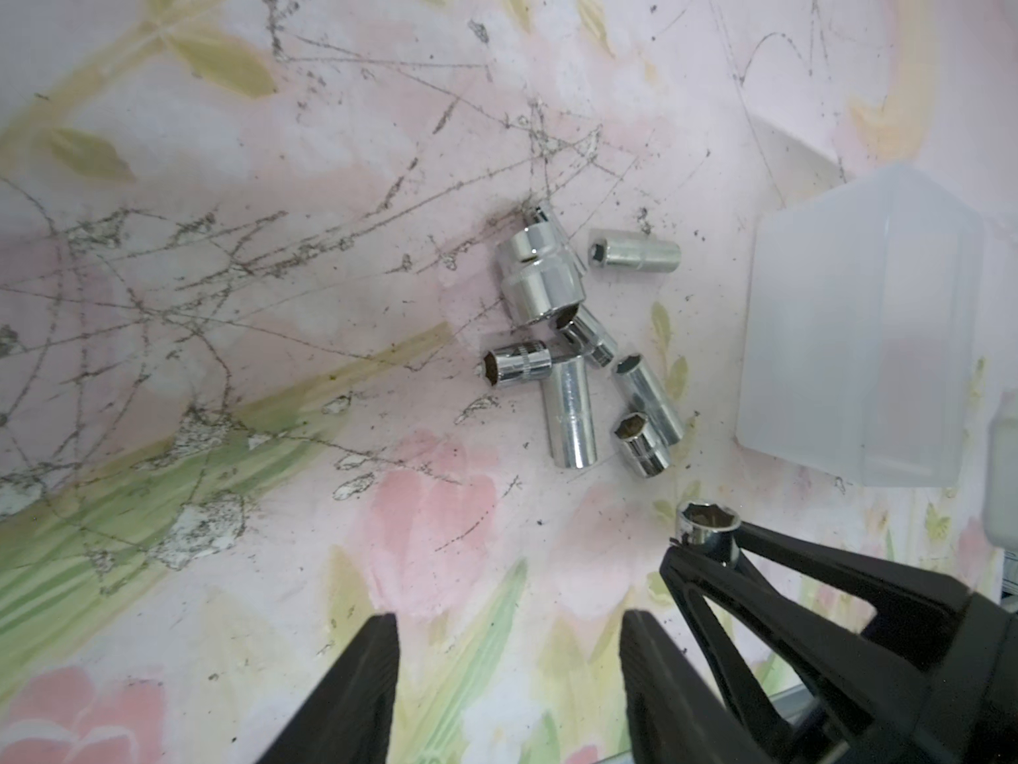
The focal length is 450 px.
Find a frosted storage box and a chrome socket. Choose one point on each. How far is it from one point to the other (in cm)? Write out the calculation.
Frosted storage box: at (868, 260), depth ~ 20.7 cm
Chrome socket: at (639, 439), depth ~ 21.4 cm
Offset across the image ~ 13.2 cm
Depth offset = 21.4 - 20.7 = 0.7 cm
Distance = sqrt(offset across the image**2 + depth offset**2) = sqrt(13.2**2 + 0.7**2) = 13.2 cm
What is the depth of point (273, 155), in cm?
15.3
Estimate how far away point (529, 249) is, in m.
0.175
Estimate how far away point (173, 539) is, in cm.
14.5
